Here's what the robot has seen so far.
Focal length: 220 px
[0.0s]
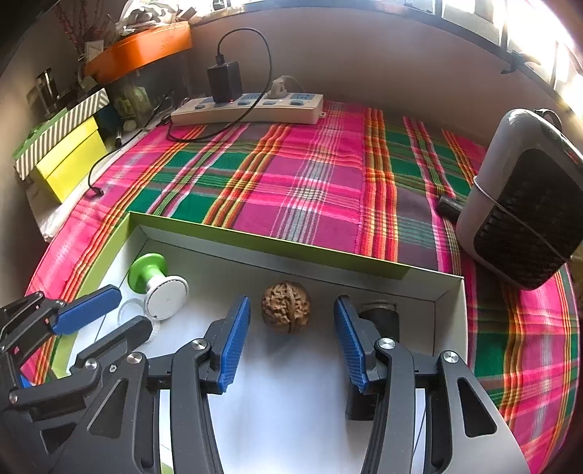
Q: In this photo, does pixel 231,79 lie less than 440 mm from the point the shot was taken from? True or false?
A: true
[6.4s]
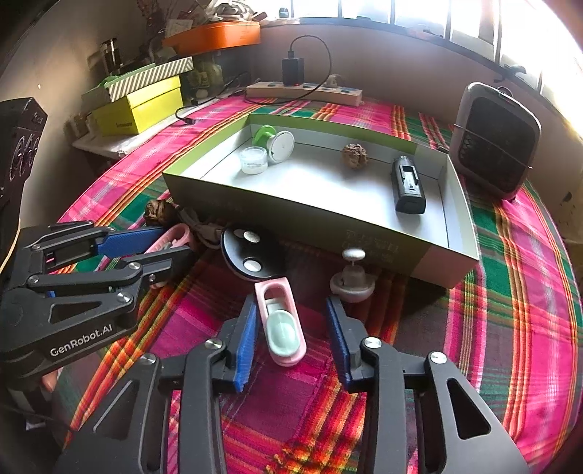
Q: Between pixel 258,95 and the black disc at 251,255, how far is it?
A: 457 mm
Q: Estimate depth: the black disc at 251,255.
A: 131 mm
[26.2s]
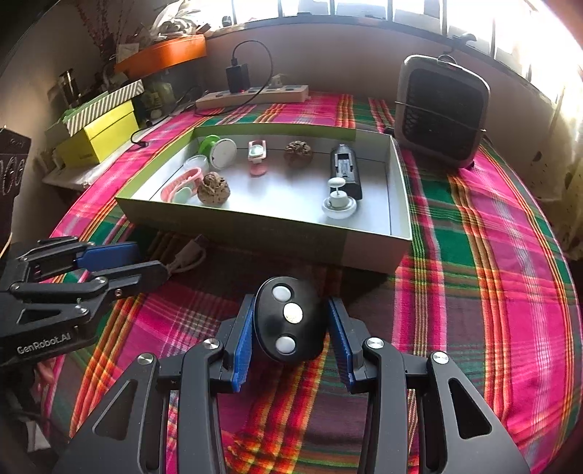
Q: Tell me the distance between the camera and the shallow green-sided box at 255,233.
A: 141 mm
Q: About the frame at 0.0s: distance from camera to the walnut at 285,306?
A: 113 mm
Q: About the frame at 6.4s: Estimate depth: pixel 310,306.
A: 128 mm
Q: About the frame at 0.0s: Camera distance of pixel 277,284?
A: 122 mm
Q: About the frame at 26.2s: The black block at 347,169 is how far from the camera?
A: 180 mm
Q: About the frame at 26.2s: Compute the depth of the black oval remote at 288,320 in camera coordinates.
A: 106 mm
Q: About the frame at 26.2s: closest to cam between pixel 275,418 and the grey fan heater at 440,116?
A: pixel 275,418
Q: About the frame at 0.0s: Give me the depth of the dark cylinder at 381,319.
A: 106 mm
